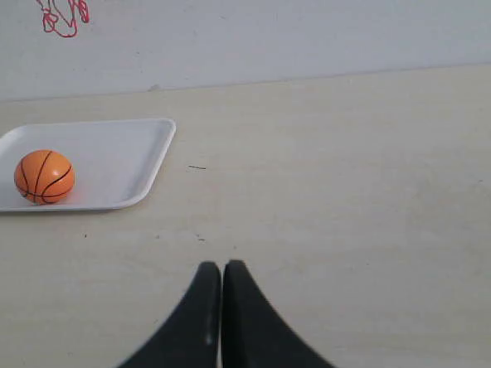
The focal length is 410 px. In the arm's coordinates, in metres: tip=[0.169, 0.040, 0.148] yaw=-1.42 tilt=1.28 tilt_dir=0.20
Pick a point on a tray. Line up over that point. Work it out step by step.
Tray: pixel (127, 149)
Going straight down, the gripper lands: below the image
Gap right in the image ≈ -0.153 m
Gap up in the image ≈ 0.378 m
Image right, in the arm's axes = (cos(yaw), sin(yaw)) = (cos(-1.42), sin(-1.42)) = (0.150, -0.989)
Image up, in the arm's axes = (-sin(yaw), cos(yaw)) = (0.989, 0.150)
Move = gap right * image right + gap up * image up = -0.153 * (0.150, -0.989) + 0.378 * (0.989, 0.150) = (0.351, 0.208) m
New position = tip + move = (0.169, 0.040) + (0.351, 0.208) = (0.520, 0.248) m
Distance to move = sqrt(0.351^2 + 0.208^2) = 0.408 m
Lined up already (within 0.02 m)? 0.408 >= 0.02, so no
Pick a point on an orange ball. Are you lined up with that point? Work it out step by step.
Orange ball: pixel (44, 176)
Going straight down, the gripper lands: below the image
Gap right in the image ≈ -0.204 m
Gap up in the image ≈ 0.266 m
Image right, in the arm's axes = (cos(yaw), sin(yaw)) = (cos(-1.42), sin(-1.42)) = (0.150, -0.989)
Image up, in the arm's axes = (-sin(yaw), cos(yaw)) = (0.989, 0.150)
Move = gap right * image right + gap up * image up = -0.204 * (0.150, -0.989) + 0.266 * (0.989, 0.150) = (0.232, 0.242) m
New position = tip + move = (0.169, 0.040) + (0.232, 0.242) = (0.401, 0.282) m
Distance to move = sqrt(0.232^2 + 0.242^2) = 0.335 m
Lined up (within 0.02 m)? 0.335 >= 0.02, so no
